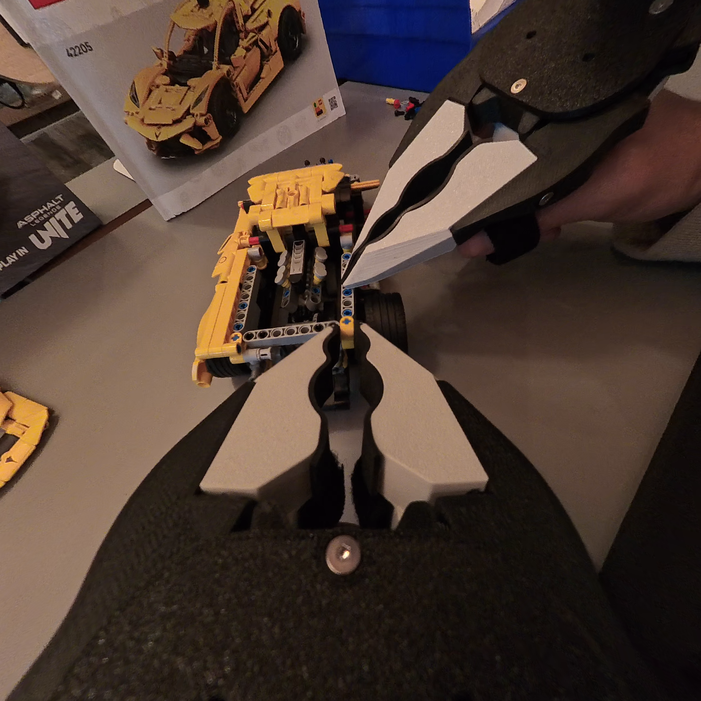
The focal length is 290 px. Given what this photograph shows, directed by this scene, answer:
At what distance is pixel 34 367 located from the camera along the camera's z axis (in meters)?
0.25

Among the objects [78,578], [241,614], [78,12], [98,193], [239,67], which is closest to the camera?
[241,614]

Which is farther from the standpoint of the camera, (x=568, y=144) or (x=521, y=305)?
(x=521, y=305)

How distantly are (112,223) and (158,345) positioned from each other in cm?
22.1

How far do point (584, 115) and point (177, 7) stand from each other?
33.2 centimetres

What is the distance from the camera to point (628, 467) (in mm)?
152

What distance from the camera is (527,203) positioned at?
12.0 centimetres

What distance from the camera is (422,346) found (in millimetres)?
206

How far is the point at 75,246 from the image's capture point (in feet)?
1.09

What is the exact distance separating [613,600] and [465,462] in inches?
4.80

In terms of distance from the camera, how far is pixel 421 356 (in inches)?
7.95

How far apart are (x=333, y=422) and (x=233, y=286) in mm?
105

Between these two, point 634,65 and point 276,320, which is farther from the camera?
point 276,320

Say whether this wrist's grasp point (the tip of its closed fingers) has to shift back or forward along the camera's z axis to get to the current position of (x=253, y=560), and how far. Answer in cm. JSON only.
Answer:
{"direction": "back", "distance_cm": 10.4}

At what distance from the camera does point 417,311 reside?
22.2 cm

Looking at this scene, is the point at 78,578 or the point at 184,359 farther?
the point at 184,359

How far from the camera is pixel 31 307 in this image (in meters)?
0.29

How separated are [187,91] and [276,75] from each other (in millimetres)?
105

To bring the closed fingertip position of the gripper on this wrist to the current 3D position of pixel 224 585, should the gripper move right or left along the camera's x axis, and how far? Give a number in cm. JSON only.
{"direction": "left", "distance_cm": 2.0}

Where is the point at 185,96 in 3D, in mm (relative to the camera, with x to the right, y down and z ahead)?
(-155, -238, 276)

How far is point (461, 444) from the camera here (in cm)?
7.4

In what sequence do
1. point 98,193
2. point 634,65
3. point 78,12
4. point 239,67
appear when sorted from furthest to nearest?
point 98,193 → point 239,67 → point 78,12 → point 634,65

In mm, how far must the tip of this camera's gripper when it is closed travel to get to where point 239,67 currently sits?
327

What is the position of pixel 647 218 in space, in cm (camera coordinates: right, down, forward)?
(16.1, -7.1, 16.0)

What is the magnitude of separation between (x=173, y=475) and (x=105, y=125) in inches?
13.05

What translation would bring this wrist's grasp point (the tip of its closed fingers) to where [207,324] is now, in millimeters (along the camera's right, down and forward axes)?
(-81, 0, 14)

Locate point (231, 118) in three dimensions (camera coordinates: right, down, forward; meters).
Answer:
(-0.127, -0.248, 0.313)
